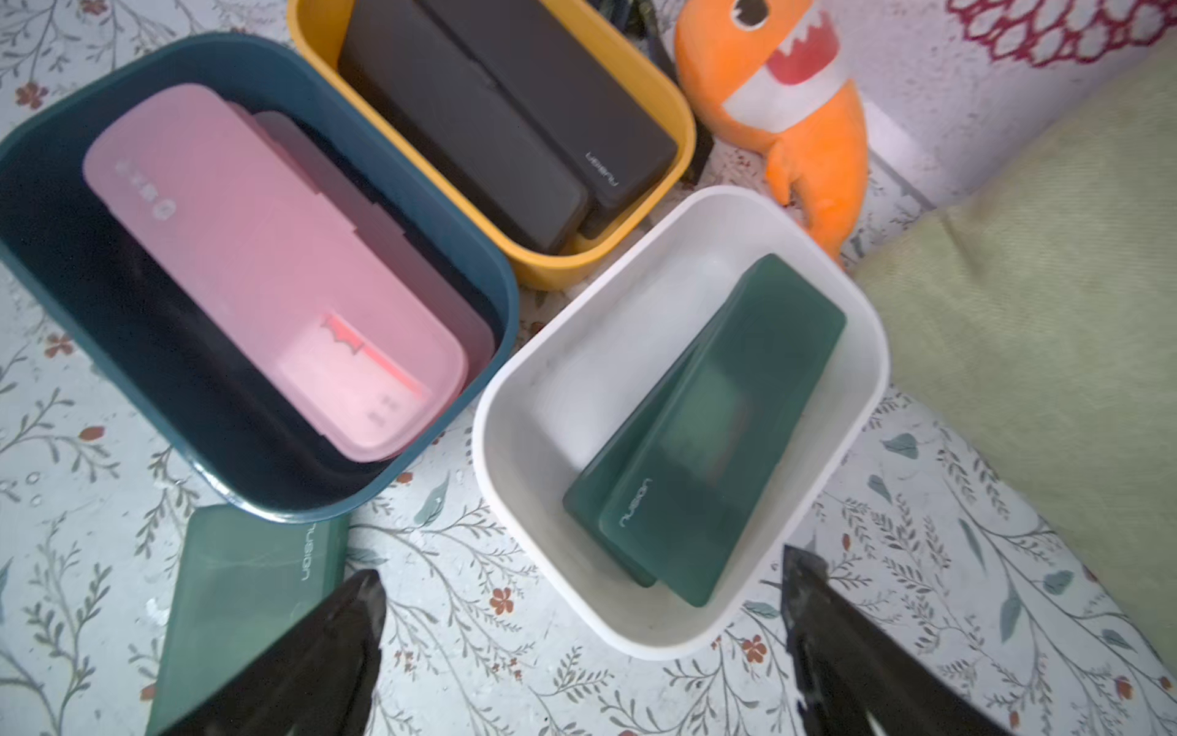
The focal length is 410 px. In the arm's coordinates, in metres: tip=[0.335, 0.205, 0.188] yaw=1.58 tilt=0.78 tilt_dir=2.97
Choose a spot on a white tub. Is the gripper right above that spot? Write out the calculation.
White tub: pixel (541, 446)
Going straight down, the gripper lands at: (545, 544)
Offset right in the image ≈ 0.000 m
Offset up in the image ≈ 0.050 m
Image right, in the arm's axes = (cos(yaw), sin(yaw)) = (cos(1.58), sin(1.58)) = (-0.009, 1.000)
Image up, in the arm's axes = (-sin(yaw), cos(yaw)) = (-1.000, -0.009)
Move = offset right · image right + offset up · image up = 0.000 · (-0.009, 1.000) + 0.050 · (-1.000, -0.009) = (-0.050, 0.000) m
Goal = tip + move = (0.335, 0.205) + (-0.050, 0.000) = (0.285, 0.205) m
Distance to move = √((-0.050)² + 0.000²) = 0.050 m
Lined up (within 0.02 m)? 0.050 ≥ 0.02, so no
